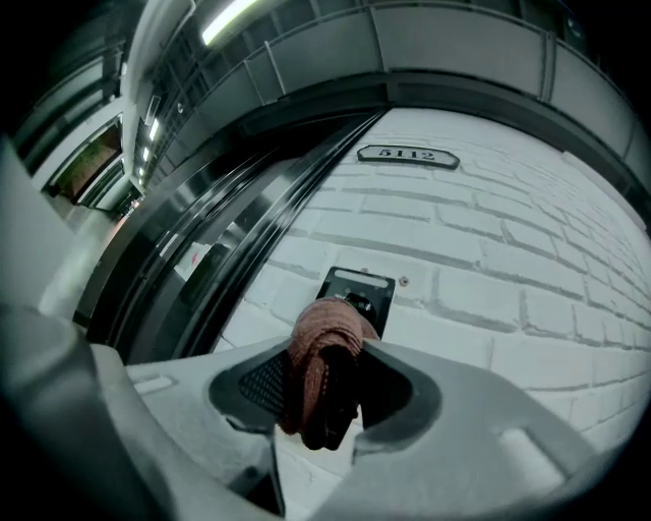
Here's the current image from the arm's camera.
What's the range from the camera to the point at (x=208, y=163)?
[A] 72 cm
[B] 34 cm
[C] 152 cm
C
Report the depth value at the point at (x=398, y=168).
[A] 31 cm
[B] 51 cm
A
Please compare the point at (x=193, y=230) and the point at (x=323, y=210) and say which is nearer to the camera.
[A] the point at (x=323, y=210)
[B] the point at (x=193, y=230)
A
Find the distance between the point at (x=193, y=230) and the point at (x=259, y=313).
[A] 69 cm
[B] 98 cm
B
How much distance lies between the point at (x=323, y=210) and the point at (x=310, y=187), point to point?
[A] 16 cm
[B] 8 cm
B
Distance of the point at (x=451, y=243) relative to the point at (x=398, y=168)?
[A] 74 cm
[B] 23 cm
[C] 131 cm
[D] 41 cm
B
